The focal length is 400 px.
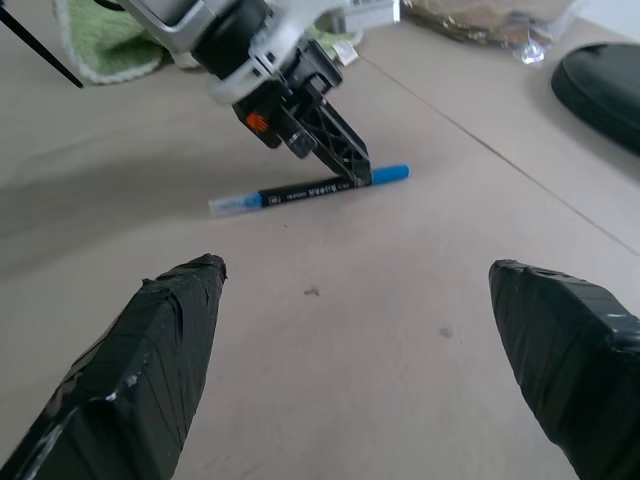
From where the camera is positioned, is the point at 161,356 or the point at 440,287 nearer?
the point at 161,356

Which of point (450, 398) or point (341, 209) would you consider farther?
point (341, 209)

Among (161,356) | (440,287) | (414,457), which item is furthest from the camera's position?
(440,287)

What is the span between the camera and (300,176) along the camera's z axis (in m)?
0.28

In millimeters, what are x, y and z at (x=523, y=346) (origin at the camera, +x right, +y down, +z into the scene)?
(44, 23, 83)

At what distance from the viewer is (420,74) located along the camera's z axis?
0.40 meters

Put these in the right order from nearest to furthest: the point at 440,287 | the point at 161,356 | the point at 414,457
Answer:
1. the point at 161,356
2. the point at 414,457
3. the point at 440,287

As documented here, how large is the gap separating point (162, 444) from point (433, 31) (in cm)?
52.4

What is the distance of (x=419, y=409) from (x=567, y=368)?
125 mm

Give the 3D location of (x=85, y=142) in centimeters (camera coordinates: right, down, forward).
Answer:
(-17.3, -7.3, 29.6)

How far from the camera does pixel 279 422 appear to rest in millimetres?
172

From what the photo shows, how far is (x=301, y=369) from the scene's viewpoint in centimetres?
18.9

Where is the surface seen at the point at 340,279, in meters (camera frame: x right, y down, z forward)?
(0.015, 0.023, 0.227)

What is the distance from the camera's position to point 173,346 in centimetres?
6.9

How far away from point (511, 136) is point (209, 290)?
1.080 feet

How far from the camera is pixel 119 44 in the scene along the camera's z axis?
35.4cm

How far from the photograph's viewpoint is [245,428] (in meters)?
0.17

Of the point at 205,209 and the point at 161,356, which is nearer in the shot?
the point at 161,356

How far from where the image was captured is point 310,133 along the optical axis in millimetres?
246

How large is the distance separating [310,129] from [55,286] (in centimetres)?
16.9

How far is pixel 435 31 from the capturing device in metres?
0.47

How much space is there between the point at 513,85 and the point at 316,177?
0.26 metres

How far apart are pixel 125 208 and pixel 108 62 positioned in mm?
178
